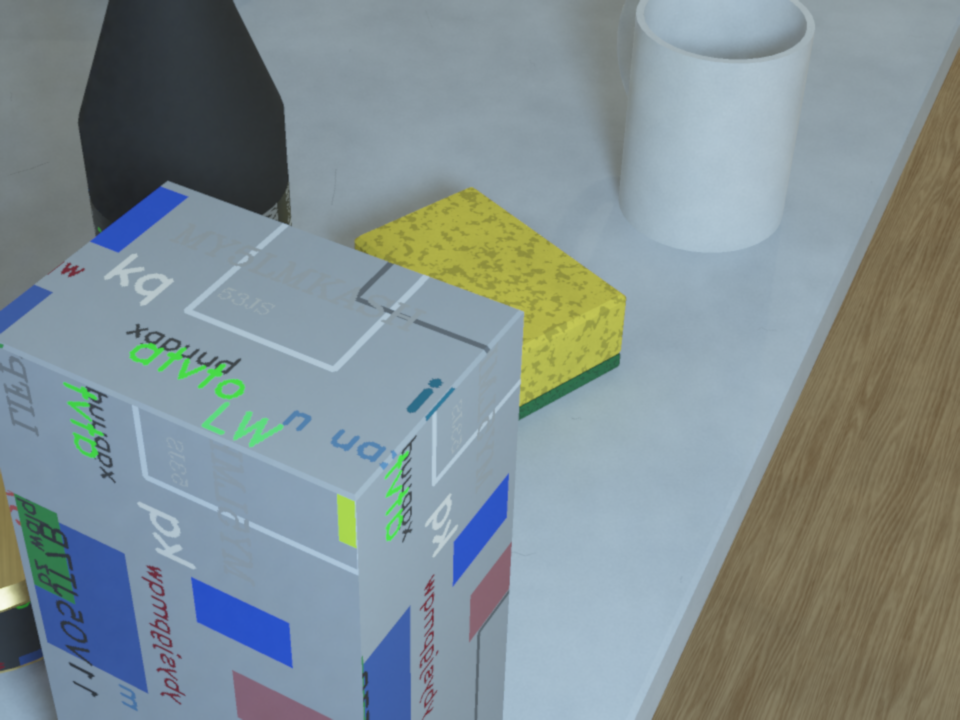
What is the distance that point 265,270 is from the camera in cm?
36.7

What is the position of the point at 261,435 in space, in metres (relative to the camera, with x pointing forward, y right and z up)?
(0.326, -0.043, -0.015)

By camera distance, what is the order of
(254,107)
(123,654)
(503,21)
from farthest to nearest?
(503,21)
(254,107)
(123,654)

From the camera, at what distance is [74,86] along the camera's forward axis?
2.475ft

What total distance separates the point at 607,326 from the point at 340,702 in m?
0.260

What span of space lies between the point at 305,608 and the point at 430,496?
0.035 metres

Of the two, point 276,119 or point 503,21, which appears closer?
point 276,119

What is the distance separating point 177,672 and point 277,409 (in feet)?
0.294

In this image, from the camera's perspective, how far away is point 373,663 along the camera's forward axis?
35.1 cm

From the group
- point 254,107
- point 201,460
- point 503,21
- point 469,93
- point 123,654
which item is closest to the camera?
point 201,460

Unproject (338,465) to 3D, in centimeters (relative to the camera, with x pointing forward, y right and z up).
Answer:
(32.0, -2.8, -2.1)

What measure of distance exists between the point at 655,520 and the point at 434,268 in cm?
12.5

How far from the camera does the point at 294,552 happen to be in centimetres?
33.4

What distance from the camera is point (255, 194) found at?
476 mm

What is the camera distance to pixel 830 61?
0.788m

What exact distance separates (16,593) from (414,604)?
0.167 metres

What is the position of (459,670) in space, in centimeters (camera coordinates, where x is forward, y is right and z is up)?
(40.4, -0.5, -7.7)

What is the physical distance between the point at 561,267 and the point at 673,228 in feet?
0.268

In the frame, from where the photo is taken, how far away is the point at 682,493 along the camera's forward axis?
56.1cm

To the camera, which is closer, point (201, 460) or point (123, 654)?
point (201, 460)

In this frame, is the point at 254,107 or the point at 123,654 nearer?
the point at 123,654

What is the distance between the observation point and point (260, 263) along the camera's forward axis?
14.54 inches

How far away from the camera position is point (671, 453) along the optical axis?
1.890 ft
